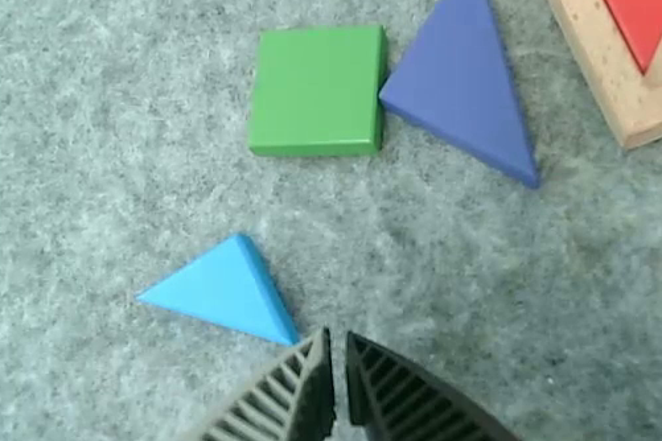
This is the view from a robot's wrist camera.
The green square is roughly 3.8 centimetres across.
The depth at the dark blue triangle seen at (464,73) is 16.6 centimetres.
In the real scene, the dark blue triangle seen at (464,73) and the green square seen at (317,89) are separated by 4.2 centimetres, point to point.
